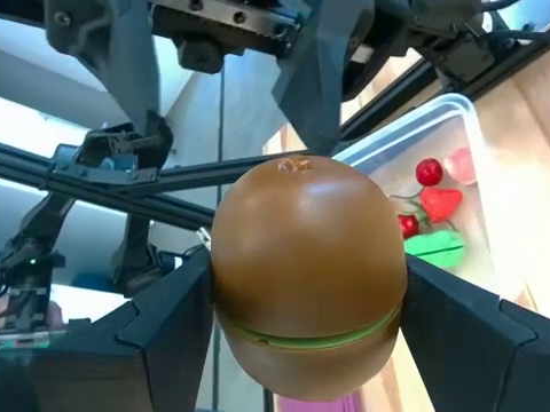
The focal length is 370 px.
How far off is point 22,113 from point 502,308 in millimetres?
4479

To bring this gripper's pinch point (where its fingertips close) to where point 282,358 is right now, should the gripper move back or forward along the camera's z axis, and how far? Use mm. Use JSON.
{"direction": "back", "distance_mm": 24}

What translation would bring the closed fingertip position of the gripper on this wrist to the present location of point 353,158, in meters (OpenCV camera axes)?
(0.066, -0.065, 0.259)

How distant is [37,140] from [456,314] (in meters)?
4.34

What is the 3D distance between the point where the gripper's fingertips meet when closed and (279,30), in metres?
0.12

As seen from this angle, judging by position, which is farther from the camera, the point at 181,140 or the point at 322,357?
the point at 181,140

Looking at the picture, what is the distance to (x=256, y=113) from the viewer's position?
241.5 centimetres

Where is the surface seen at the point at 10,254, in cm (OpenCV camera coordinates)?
(-36.0, 6.6, 50.6)

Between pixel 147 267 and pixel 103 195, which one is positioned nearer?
pixel 103 195

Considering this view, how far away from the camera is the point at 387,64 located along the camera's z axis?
1.485ft

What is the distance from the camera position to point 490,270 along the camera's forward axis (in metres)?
0.29

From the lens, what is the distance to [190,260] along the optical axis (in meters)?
0.10

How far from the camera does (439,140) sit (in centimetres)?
36.1

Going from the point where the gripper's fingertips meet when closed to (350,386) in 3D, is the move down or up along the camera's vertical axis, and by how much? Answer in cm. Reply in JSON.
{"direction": "down", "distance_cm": 2.6}

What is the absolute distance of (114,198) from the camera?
0.44 metres

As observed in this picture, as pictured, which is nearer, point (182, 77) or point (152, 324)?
point (152, 324)

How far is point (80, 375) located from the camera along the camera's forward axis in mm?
40

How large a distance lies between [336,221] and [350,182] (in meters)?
0.01

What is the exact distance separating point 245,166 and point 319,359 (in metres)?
0.34

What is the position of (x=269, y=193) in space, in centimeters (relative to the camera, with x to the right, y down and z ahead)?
(-0.1, -0.3, 8.6)

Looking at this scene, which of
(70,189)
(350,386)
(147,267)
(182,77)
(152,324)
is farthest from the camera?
(182,77)

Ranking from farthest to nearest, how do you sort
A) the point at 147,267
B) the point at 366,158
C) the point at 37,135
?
the point at 37,135, the point at 147,267, the point at 366,158

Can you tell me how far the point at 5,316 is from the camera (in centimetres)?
48.7

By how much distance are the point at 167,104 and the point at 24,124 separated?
1.41 metres

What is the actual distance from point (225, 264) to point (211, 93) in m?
3.47

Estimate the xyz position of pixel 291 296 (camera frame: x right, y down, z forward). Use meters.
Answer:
(0.004, 0.019, 0.080)

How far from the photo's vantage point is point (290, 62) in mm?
180
